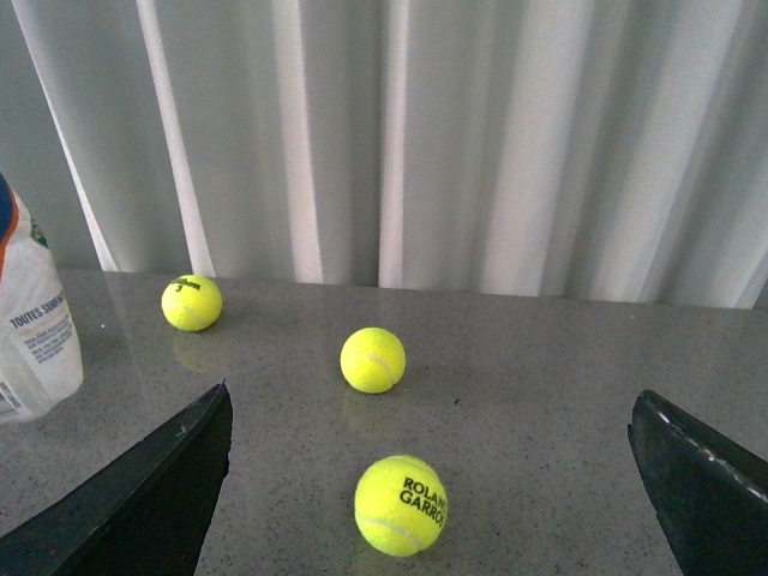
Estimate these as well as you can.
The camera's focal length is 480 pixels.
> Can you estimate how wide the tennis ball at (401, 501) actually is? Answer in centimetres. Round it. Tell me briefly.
Probably around 7 cm.
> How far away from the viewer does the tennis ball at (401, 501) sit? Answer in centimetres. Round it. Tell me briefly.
Approximately 33 cm.
